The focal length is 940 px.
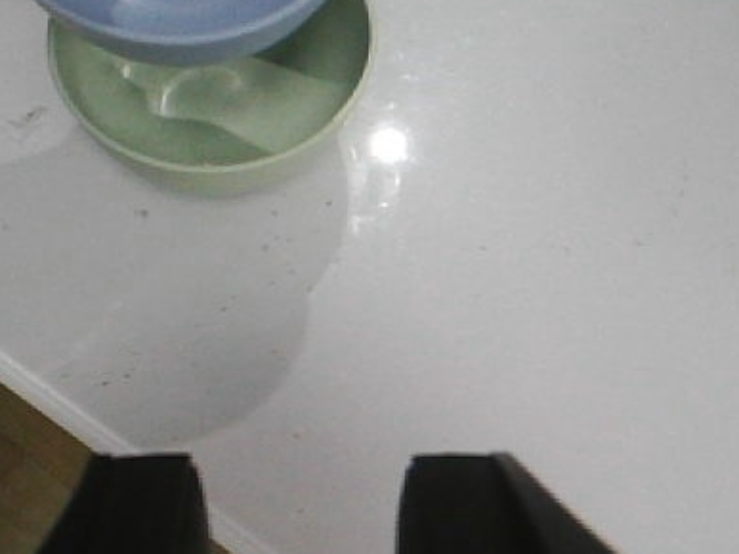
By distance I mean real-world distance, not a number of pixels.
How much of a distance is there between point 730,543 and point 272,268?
208 mm

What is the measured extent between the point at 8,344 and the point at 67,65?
11.6 centimetres

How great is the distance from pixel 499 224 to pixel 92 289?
179 mm

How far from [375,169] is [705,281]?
0.149 m

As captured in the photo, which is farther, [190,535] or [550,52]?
[550,52]

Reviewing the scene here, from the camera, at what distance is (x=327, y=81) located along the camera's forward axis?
420mm

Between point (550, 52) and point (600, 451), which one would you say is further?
point (550, 52)

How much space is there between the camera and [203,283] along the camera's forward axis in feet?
1.299

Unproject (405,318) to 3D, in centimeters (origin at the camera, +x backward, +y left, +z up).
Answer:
(-39.9, -1.5, -1.7)

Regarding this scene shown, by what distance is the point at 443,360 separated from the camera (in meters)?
0.394

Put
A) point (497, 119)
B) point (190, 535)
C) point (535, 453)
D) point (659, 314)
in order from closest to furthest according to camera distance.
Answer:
point (190, 535) → point (535, 453) → point (659, 314) → point (497, 119)

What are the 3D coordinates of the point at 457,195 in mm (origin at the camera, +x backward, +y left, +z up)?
(-426, -39, 36)

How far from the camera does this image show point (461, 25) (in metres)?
0.466

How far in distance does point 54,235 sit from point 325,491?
16.0 cm

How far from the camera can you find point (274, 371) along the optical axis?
384 mm

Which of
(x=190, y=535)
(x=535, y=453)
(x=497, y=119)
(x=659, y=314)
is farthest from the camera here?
(x=497, y=119)

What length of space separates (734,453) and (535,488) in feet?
1.050

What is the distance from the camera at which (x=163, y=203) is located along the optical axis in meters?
0.410

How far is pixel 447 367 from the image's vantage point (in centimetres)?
39.3

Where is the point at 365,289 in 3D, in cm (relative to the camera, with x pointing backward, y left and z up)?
(-40.3, 0.2, -0.5)

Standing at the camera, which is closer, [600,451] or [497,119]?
[600,451]

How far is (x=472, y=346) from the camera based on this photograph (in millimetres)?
397

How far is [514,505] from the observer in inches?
3.84
